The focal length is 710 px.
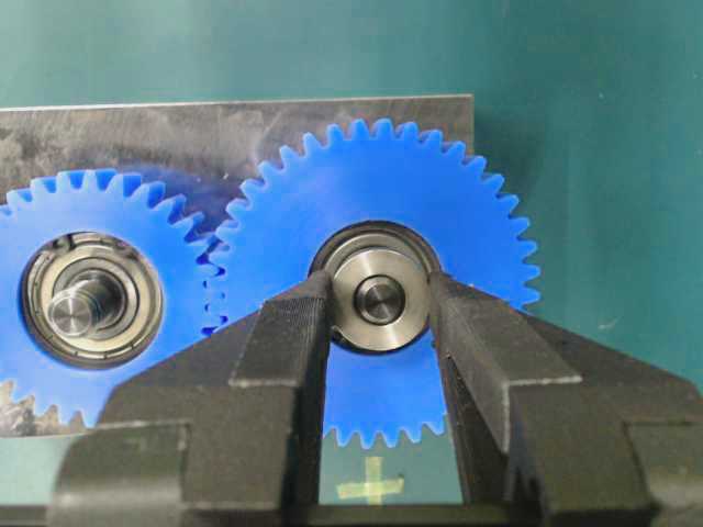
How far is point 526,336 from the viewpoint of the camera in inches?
4.25

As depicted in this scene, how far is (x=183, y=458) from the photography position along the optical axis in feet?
0.258

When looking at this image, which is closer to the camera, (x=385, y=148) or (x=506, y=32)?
(x=385, y=148)

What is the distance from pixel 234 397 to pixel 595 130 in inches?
7.52

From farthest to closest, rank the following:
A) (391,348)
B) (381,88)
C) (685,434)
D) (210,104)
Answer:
(381,88) → (210,104) → (391,348) → (685,434)

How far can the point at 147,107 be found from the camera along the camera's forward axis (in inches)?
8.04

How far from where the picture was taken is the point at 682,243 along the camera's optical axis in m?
0.249

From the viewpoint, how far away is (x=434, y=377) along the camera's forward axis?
0.606 feet

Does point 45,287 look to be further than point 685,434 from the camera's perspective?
Yes

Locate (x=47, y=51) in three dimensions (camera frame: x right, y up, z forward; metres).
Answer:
(-0.094, 0.070, 0.223)

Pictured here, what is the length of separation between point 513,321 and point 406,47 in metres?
0.140

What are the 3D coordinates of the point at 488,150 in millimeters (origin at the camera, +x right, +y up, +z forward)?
(47, 41, 238)

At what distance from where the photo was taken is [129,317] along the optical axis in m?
0.176

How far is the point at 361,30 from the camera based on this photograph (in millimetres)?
228

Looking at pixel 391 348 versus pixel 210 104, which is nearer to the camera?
pixel 391 348

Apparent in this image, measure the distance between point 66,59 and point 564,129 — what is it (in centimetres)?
16.2

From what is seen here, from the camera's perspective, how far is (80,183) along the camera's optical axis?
6.83 inches

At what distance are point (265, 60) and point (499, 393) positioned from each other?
16.1 centimetres

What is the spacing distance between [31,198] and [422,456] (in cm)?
15.7

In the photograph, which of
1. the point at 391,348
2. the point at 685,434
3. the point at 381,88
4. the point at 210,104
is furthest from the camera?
the point at 381,88

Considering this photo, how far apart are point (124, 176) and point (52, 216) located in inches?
0.76

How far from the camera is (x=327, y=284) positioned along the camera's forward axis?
0.146 meters

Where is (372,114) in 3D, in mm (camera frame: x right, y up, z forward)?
(7, 47, 208)
